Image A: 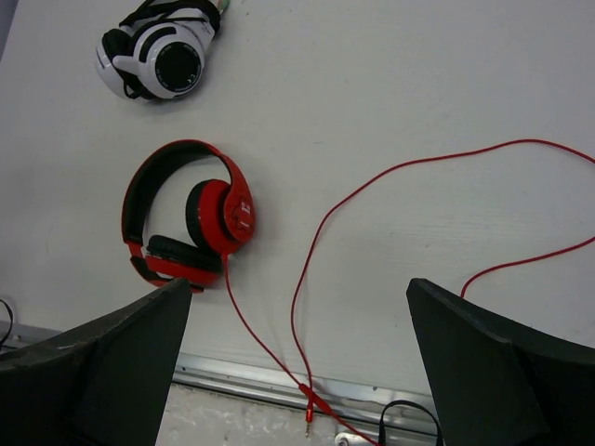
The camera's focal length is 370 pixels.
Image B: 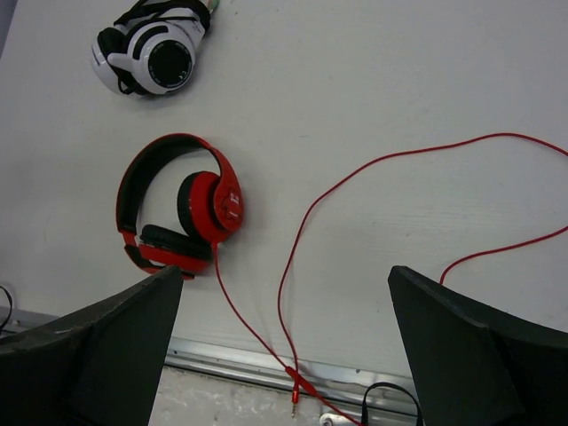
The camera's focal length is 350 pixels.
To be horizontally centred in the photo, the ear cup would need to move right.
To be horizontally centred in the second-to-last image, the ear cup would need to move right.
